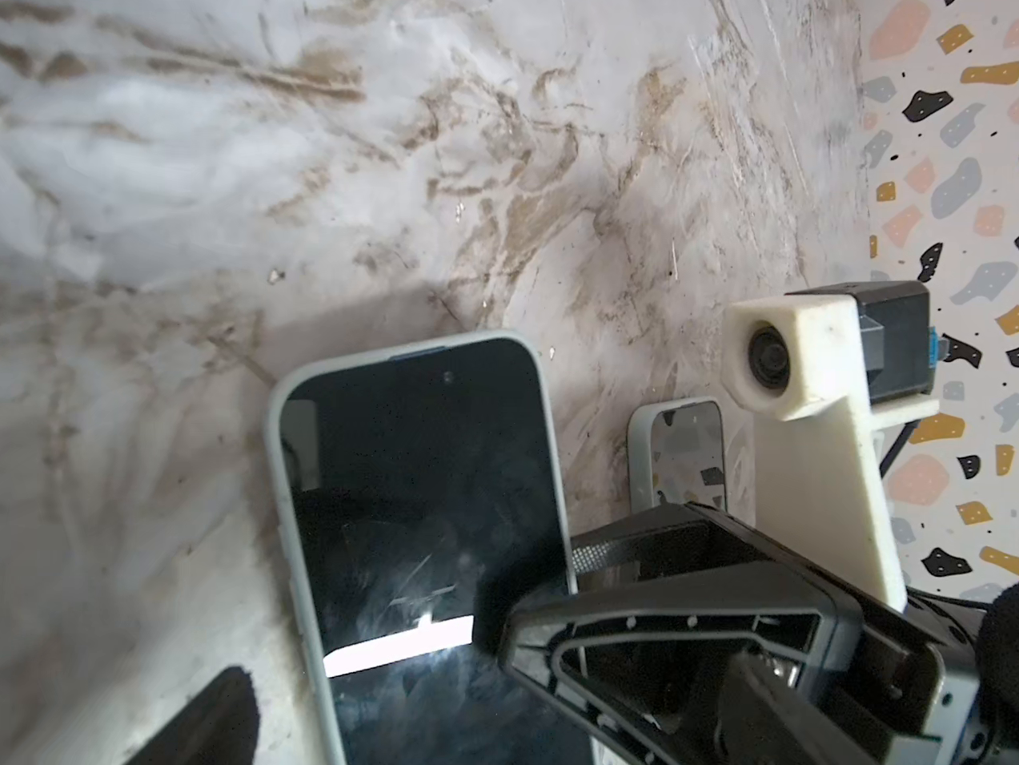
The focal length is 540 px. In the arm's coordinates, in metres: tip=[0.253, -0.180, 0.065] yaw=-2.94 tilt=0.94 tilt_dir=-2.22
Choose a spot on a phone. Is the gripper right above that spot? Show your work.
Phone: pixel (419, 517)
Spot straight below the gripper: (356, 630)
Offset right in the image ≈ 0.014 m
Offset up in the image ≈ 0.024 m
Image right, in the arm's axes = (cos(yaw), sin(yaw)) = (cos(-2.94), sin(-2.94)) = (-0.980, -0.200)
Image up, in the arm's axes = (-sin(yaw), cos(yaw)) = (0.200, -0.980)
Move = offset right × image right + offset up × image up = 0.014 × (-0.980, -0.200) + 0.024 × (0.200, -0.980) = (-0.009, -0.026) m
Goal = tip + move = (0.253, -0.180) + (-0.009, -0.026) = (0.244, -0.206) m
Distance to move = √((-0.009)² + (-0.026)²) = 0.028 m
Lined up (within 0.02 m)? 0.028 ≥ 0.02, so no
